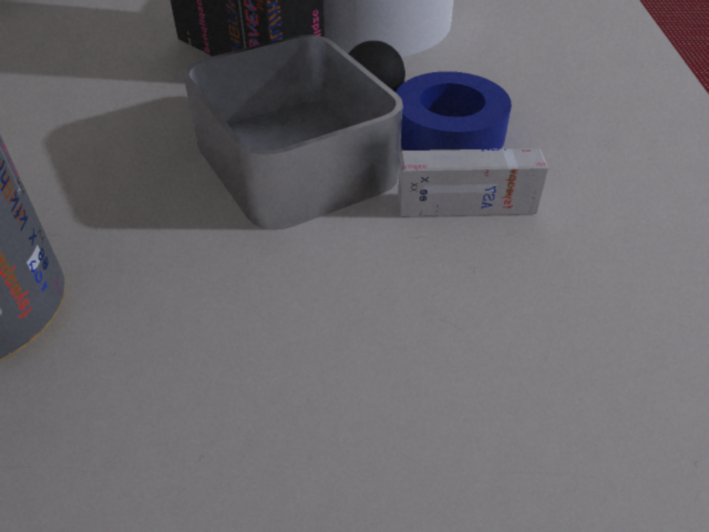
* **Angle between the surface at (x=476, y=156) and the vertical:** 90 degrees
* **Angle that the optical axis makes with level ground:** 45 degrees
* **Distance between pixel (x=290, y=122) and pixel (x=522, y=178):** 13 cm
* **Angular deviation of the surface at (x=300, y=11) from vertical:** 0 degrees
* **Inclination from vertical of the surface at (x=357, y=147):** 0 degrees
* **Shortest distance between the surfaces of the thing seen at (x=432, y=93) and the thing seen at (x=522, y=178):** 2 cm
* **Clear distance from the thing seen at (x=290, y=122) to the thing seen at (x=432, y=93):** 1 cm
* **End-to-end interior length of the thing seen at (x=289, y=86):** 8 cm
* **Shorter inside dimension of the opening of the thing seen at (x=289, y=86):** 7 cm
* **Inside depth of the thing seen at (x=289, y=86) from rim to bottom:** 4 cm
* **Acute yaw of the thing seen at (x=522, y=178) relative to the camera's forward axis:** 89 degrees
